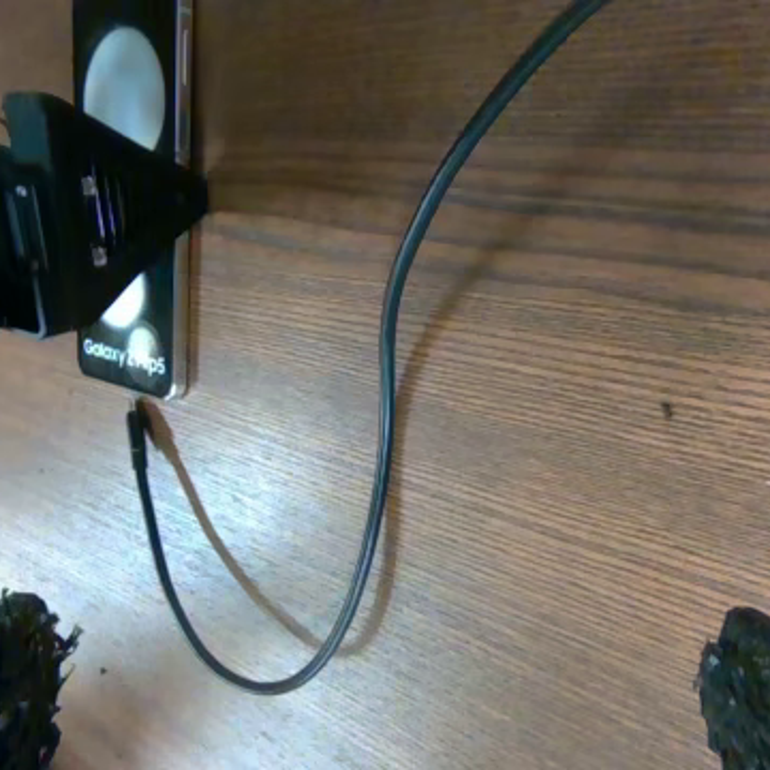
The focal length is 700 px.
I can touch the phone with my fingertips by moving 10.2 centimetres left, 8.4 centimetres up and 22.8 centimetres forward.
